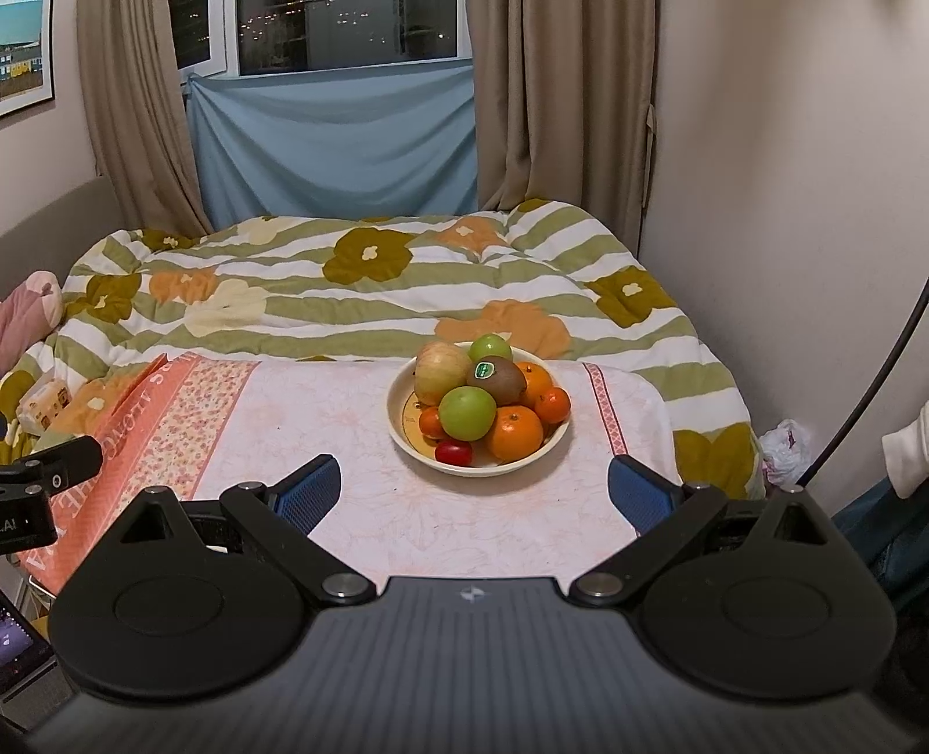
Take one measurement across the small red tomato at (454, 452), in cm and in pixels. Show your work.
Actual span ≈ 3.8 cm
Edges: (434, 448), (473, 456)
Apparent span = √((473 - 434)² + (456 - 448)²) = 40 px
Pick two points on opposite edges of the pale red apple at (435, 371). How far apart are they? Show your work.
Actual span ≈ 6.6 cm
Edges: (414, 388), (463, 351)
Apparent span = √((463 - 414)² + (388 - 351)²) = 61 px
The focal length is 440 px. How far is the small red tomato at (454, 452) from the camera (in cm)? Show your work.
Depth = focal length × actual span / apparent span = 440 × 3.8 / 40 = 41.8 cm
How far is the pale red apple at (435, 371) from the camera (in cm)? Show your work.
Depth = focal length × actual span / apparent span = 440 × 6.6 / 61 = 47.6 cm
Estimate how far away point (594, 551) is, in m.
0.348
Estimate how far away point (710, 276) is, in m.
1.129
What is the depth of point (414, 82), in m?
1.352
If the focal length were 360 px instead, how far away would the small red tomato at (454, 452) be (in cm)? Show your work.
Depth = focal length × actual span / apparent span = 360 × 3.8 / 40 = 34.2 cm
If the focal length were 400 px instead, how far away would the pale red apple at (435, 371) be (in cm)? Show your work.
Depth = focal length × actual span / apparent span = 400 × 6.6 / 61 = 43.3 cm
